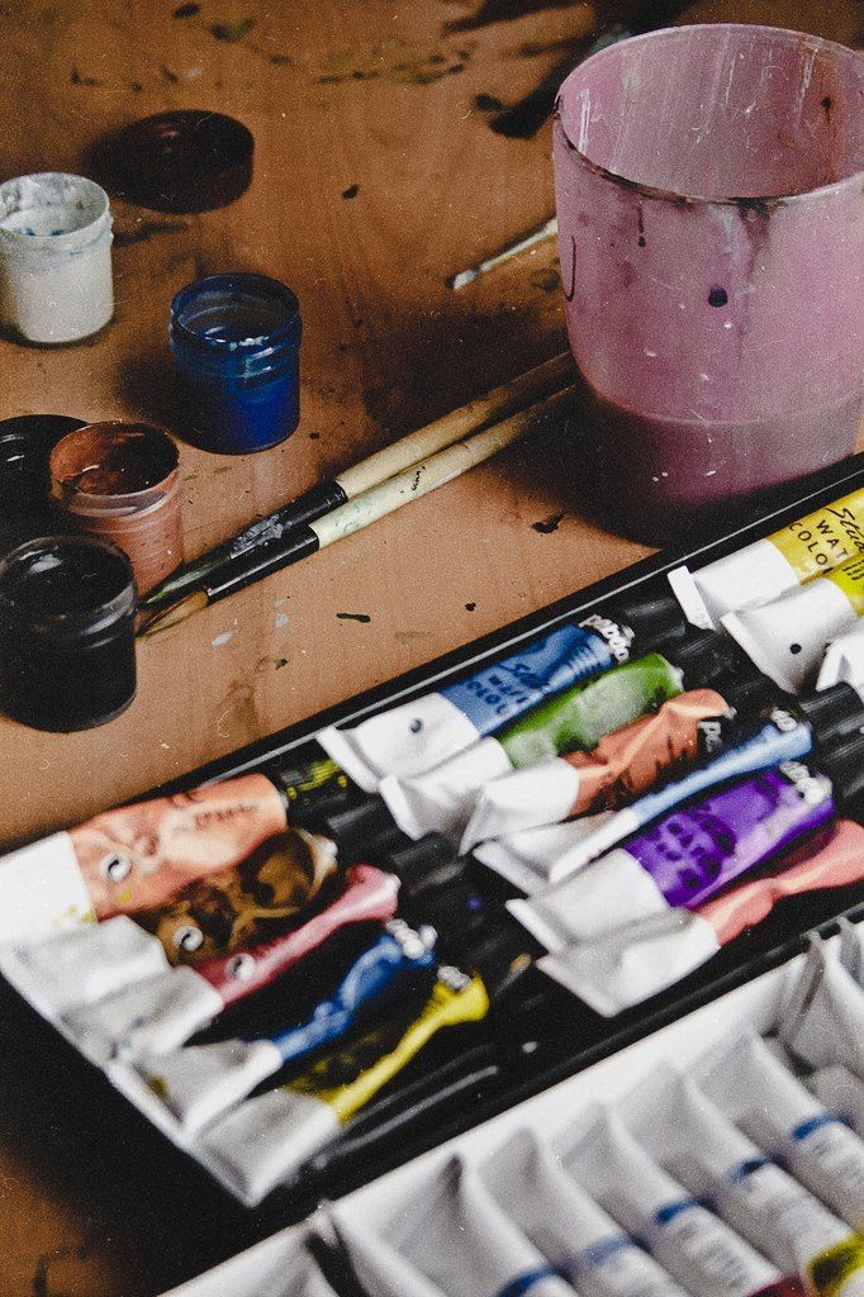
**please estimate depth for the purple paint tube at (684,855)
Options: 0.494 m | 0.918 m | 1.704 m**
0.494 m

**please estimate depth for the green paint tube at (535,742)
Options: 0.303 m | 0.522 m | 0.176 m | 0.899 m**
0.522 m

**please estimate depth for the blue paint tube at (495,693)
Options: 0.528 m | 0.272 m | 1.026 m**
0.528 m

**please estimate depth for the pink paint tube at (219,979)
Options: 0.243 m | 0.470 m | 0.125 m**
0.470 m

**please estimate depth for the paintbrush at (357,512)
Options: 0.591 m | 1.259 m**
0.591 m

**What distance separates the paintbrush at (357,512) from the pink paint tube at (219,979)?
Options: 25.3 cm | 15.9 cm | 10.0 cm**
15.9 cm

